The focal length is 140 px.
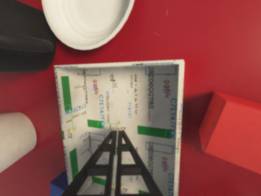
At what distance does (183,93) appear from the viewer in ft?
0.40

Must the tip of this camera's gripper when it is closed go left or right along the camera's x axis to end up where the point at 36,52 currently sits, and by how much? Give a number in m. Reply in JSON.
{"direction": "left", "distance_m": 0.084}

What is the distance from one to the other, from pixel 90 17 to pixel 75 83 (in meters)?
0.07

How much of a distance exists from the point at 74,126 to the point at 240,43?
6.15 inches

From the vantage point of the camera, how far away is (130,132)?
0.473 ft

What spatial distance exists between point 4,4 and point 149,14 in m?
0.12

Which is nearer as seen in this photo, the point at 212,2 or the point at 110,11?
the point at 212,2

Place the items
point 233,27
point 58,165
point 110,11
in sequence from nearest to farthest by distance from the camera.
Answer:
1. point 233,27
2. point 110,11
3. point 58,165

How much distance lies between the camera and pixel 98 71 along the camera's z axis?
14.4 centimetres

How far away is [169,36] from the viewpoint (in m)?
0.12

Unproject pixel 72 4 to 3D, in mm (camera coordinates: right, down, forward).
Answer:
(-57, -91, 139)

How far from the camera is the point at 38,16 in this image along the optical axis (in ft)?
0.48

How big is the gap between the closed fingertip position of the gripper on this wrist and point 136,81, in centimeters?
5.1

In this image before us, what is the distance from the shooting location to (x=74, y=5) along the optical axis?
13.9cm

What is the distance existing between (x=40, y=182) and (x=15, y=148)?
0.08m

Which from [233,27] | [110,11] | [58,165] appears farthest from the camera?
[58,165]

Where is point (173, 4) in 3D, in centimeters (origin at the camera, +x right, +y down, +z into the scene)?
(3.4, -7.4, 11.2)

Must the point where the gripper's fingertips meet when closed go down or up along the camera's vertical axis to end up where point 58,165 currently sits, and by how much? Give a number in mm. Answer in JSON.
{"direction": "down", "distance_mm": 62}

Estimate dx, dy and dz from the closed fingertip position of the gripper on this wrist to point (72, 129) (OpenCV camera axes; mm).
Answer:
(-45, -1, 8)

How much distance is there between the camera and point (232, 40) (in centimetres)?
10.3

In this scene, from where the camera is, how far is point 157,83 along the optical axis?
125 mm

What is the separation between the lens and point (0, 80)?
8.35 inches

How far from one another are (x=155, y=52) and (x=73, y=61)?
3.56 inches

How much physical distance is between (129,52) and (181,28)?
0.157 ft

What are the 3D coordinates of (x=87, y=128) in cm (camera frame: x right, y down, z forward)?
(-4.9, 3.5, 16.2)

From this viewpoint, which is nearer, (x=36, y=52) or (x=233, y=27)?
(x=233, y=27)
